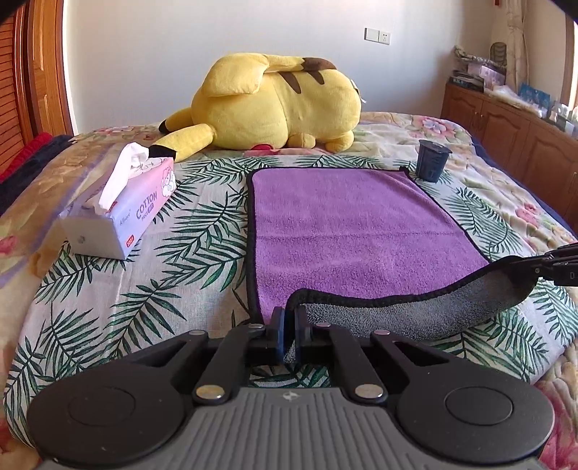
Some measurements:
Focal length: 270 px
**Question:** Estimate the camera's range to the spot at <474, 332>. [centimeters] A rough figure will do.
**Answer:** The camera is 19 cm from the spot at <474, 332>.

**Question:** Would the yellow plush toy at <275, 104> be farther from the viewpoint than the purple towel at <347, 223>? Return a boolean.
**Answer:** True

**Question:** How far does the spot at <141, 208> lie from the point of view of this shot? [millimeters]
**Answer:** It's roughly 256 mm from the lens.

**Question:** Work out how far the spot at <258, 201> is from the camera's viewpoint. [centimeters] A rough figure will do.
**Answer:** It's about 32 cm away.

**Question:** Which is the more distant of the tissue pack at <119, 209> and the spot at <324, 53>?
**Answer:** The spot at <324, 53> is deeper.

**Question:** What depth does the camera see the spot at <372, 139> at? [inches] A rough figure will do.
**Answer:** The camera is 26 in from the spot at <372, 139>.

